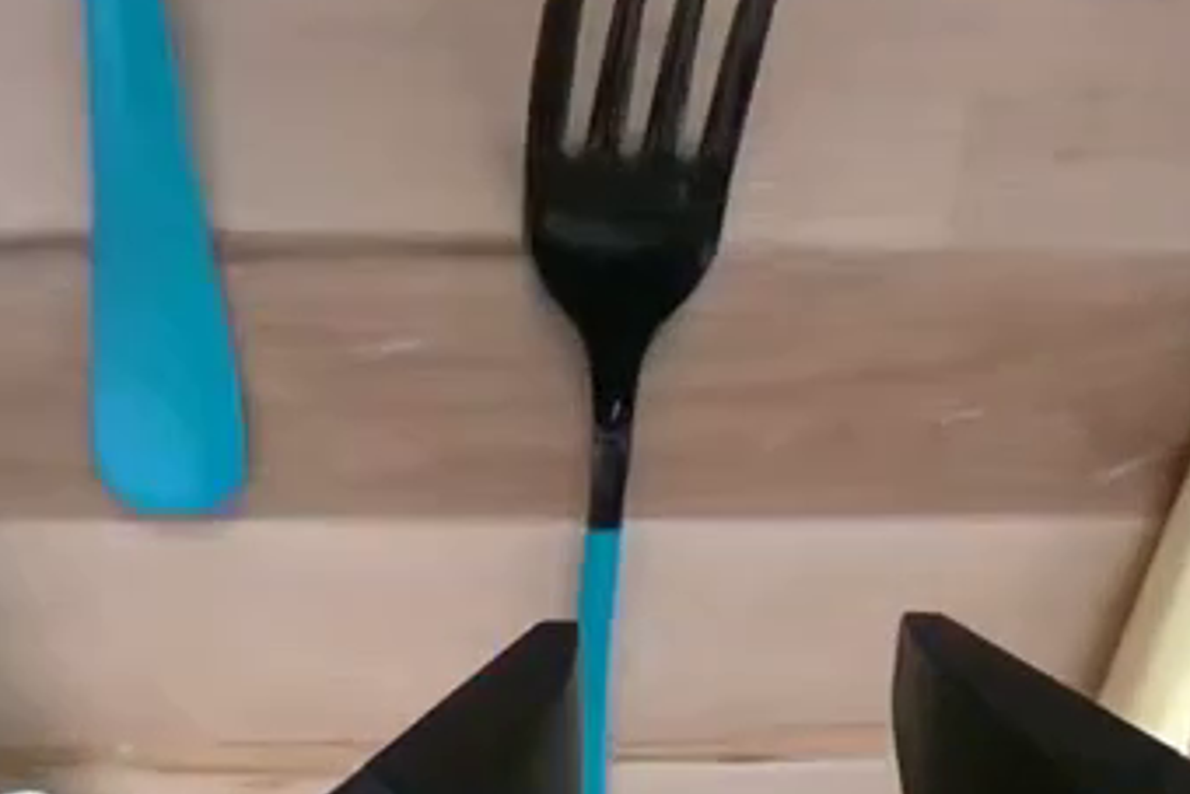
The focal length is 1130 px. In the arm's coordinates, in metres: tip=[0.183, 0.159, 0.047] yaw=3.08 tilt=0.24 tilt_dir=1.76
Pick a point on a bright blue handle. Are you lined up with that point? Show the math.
Bright blue handle: pixel (166, 376)
Spot straight below the gripper: (664, 349)
Gap right in the image ≈ -0.066 m
Gap up in the image ≈ 0.003 m
Image right, in the arm's axes = (cos(yaw), sin(yaw)) = (cos(3.08), sin(3.08)) = (-0.998, 0.062)
Image up, in the arm's axes = (-sin(yaw), cos(yaw)) = (-0.062, -0.998)
Move = gap right · image right + gap up · image up = -0.066 · (-0.998, 0.062) + 0.003 · (-0.062, -0.998) = (0.066, -0.007) m
Target = tip + move = (0.183, 0.159) + (0.066, -0.007) = (0.249, 0.152) m
Distance to move = √(0.066² + (-0.007)²) = 0.066 m
Lined up (within 0.02 m)? 0.066 ≥ 0.02, so no
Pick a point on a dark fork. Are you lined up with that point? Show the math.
Dark fork: pixel (624, 201)
Spot straight below the gripper: (664, 349)
Gap right in the image ≈ -0.005 m
Gap up in the image ≈ 0.023 m
Image right, in the arm's axes = (cos(yaw), sin(yaw)) = (cos(3.08), sin(3.08)) = (-0.998, 0.062)
Image up, in the arm's axes = (-sin(yaw), cos(yaw)) = (-0.062, -0.998)
Move = gap right · image right + gap up · image up = -0.005 · (-0.998, 0.062) + 0.023 · (-0.062, -0.998) = (0.004, -0.023) m
Target = tip + move = (0.183, 0.159) + (0.004, -0.023) = (0.187, 0.136) m
Distance to move = √(0.004² + (-0.023)²) = 0.023 m
Lined up (within 0.02 m)? 0.023 ≥ 0.02, so no
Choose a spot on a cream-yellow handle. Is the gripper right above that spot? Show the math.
Cream-yellow handle: pixel (1160, 676)
Spot straight below the gripper: (664, 349)
Gap right in the image ≈ 0.087 m
Gap up in the image ≈ -0.062 m
Image right, in the arm's axes = (cos(yaw), sin(yaw)) = (cos(3.08), sin(3.08)) = (-0.998, 0.062)
Image up, in the arm's axes = (-sin(yaw), cos(yaw)) = (-0.062, -0.998)
Move = gap right · image right + gap up · image up = 0.087 · (-0.998, 0.062) + (-0.062) · (-0.062, -0.998) = (-0.083, 0.067) m
Target = tip + move = (0.183, 0.159) + (-0.083, 0.067) = (0.100, 0.226) m
Distance to move = √((-0.083)² + 0.067²) = 0.107 m
Lined up (within 0.02 m)? 0.107 ≥ 0.02, so no
